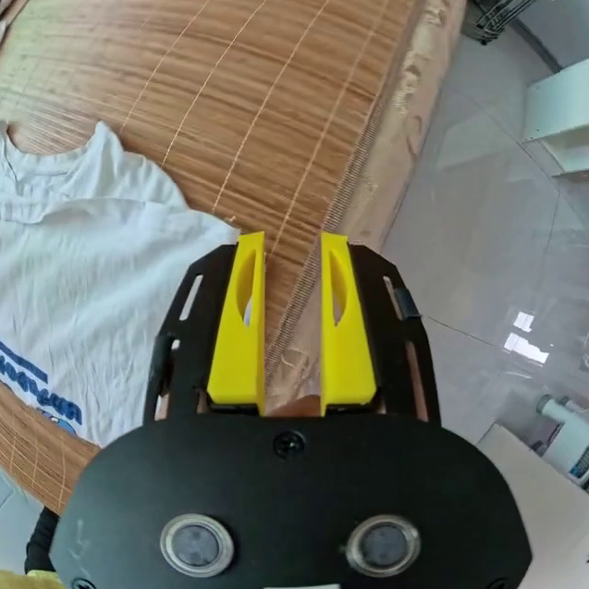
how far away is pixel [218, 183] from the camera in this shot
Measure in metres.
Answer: Its depth is about 0.285 metres.
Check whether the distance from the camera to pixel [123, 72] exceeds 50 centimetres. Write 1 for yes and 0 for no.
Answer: 0
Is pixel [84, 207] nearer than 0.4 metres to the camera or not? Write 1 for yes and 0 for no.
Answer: 1
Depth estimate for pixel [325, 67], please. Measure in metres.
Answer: That's 0.258 metres.
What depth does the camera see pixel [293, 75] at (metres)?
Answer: Roughly 0.258 metres from the viewpoint.
